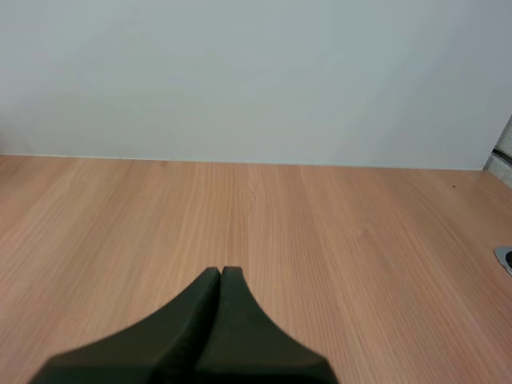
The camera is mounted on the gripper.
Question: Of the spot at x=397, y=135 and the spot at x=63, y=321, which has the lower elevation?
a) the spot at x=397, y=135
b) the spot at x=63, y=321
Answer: b)

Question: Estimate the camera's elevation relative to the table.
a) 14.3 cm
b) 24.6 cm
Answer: b)

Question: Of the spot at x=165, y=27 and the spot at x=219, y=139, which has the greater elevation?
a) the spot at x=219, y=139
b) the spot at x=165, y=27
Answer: b)

